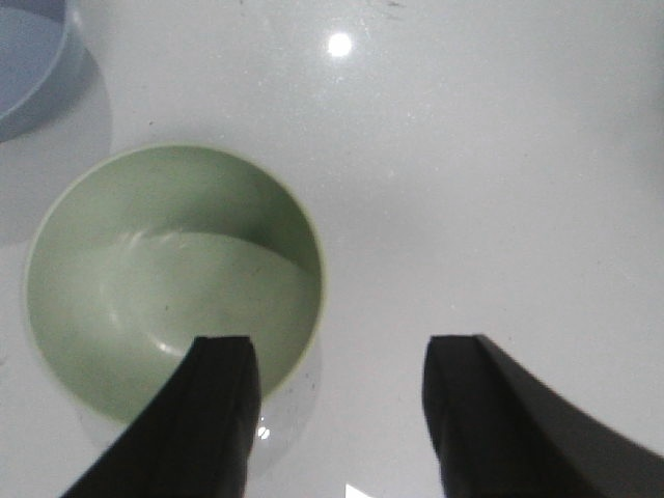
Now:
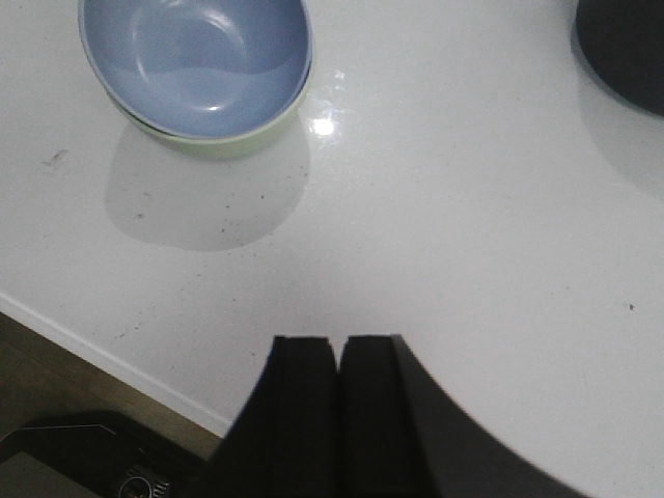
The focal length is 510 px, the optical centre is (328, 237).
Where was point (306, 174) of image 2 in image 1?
[314, 386]
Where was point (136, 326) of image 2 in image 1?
out of view
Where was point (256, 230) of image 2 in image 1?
[251, 475]
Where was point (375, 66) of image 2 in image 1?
[404, 211]
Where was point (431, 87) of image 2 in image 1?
[481, 241]
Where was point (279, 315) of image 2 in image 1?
out of view
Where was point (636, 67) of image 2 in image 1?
out of view
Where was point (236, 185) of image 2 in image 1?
hidden
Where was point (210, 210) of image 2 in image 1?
hidden
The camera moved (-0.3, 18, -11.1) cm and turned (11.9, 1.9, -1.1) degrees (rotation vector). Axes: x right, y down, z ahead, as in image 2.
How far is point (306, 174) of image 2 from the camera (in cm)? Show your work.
Match in image 1: (314, 386)
Lens distortion: small
Without the rotation = (314, 386) rotated by (-11.9, -1.9, 1.1) degrees = (291, 510)
Disparity in y = 510 - 174 = 336 px
Pixels from centre = 510 - 237 = 273 px
Depth = (focal length · move down - pixels from centre · move ahead) / disparity = (510 · 18 - 273 · (-11.1)) / 336 = (9180 - (-3030.3)) / 336 = 12210.3 / 336 = 36.3 cm
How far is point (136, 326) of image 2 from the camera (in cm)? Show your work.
Match in image 1: out of view, so can't triangulate
Depth by eye ≈ 31.9 cm
